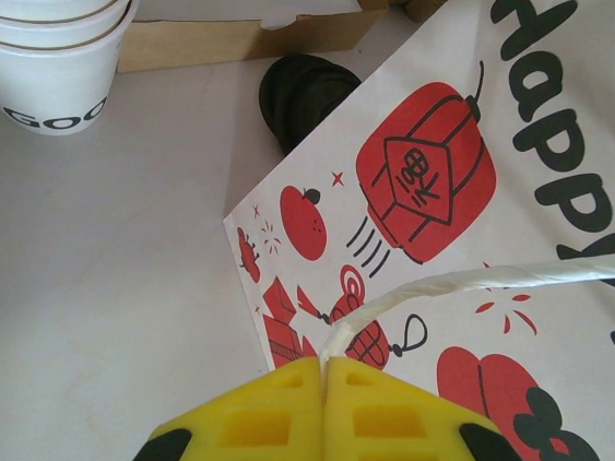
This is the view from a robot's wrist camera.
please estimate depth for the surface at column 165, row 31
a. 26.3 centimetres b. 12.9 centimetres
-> a.
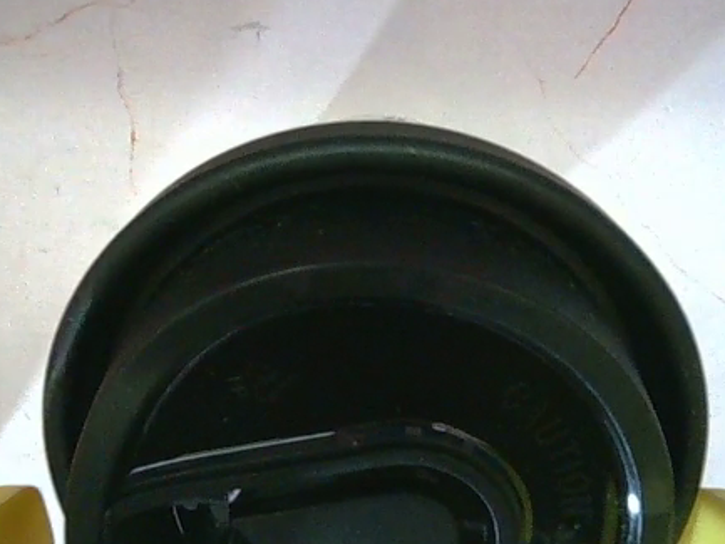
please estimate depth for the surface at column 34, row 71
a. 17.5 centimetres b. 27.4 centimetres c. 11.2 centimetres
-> a.
